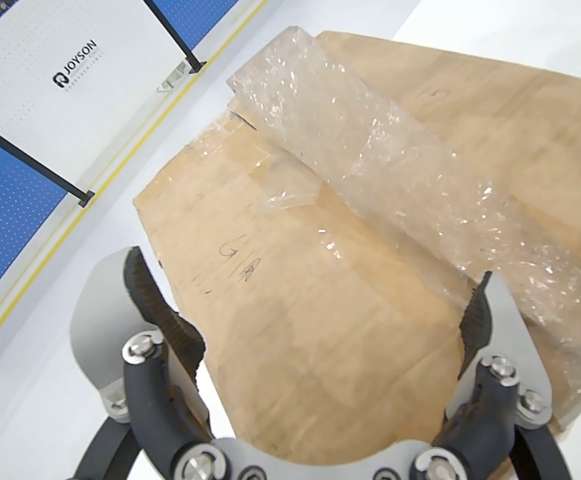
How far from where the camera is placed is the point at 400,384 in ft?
0.360

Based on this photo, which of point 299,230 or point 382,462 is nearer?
point 382,462

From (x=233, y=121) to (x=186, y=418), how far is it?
244 millimetres

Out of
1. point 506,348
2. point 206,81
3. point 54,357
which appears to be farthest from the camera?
point 206,81

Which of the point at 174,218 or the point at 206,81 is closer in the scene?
the point at 174,218

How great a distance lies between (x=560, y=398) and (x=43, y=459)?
1850mm

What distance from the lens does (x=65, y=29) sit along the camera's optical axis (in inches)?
84.14

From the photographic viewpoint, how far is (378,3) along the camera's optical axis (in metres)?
1.989

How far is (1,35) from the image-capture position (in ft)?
6.302

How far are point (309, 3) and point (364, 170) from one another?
2963 millimetres

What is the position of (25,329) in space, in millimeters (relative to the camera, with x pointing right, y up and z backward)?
(-1609, -539, -1944)

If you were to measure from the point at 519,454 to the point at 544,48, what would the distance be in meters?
0.499

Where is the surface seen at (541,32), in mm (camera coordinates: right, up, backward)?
(328, 274, -389)

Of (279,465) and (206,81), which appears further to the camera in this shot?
(206,81)

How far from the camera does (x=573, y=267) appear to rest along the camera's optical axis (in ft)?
0.321

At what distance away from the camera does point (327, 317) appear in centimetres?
14.0

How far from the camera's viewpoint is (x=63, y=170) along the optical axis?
7.714 ft

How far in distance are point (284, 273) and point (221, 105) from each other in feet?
7.607

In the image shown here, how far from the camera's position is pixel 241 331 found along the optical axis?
0.160 m

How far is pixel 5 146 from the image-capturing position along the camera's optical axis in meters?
2.074

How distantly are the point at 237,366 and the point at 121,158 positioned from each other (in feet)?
9.345

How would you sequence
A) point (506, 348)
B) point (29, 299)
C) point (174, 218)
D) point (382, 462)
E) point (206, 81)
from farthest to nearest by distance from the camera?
1. point (206, 81)
2. point (29, 299)
3. point (174, 218)
4. point (506, 348)
5. point (382, 462)

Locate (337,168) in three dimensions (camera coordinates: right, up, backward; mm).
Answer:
(26, 40, -181)
